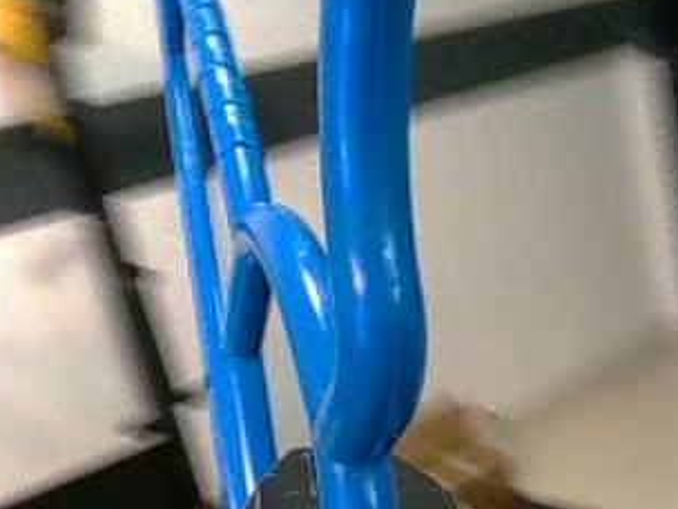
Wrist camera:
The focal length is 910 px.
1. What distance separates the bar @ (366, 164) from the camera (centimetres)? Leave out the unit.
6.5
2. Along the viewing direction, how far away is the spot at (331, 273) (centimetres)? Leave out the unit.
6.5
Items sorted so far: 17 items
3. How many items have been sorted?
17 items
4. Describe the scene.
Shiny, bent tubes fill the middle of the view, running from top to bottom. Behind them is a blurry background of pale panels or surfaces separated by dark bands. There is a brownish patch at the lower right and a yellow patch at the upper left.
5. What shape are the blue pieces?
Long, rounded tubes with bends
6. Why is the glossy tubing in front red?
The glossy tubing in front is actually blue, not red.
